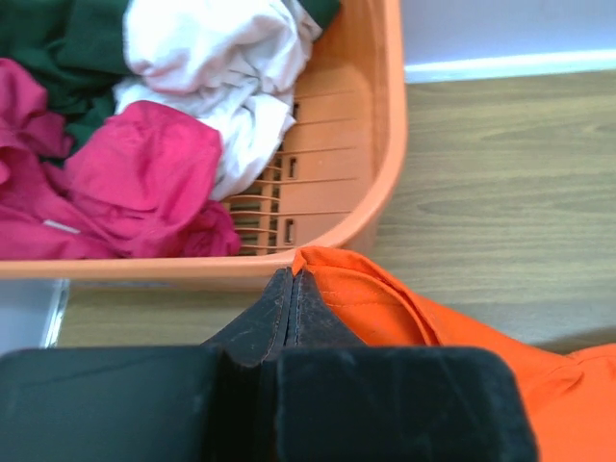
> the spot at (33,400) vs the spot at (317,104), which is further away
the spot at (317,104)
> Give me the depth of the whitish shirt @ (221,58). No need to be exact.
roughly 29 cm
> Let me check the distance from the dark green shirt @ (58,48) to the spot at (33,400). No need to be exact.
roughly 43 cm
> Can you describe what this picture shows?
A black gripper holds a piece of bright orange fabric beside an orange plastic basket containing magenta, white and dark green cloth on a wood-look floor.
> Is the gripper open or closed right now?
Closed, pinching orange fabric
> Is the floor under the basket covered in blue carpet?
No, the floor is a brownish wood-look surface.
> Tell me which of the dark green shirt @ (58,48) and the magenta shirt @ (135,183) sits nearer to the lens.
the magenta shirt
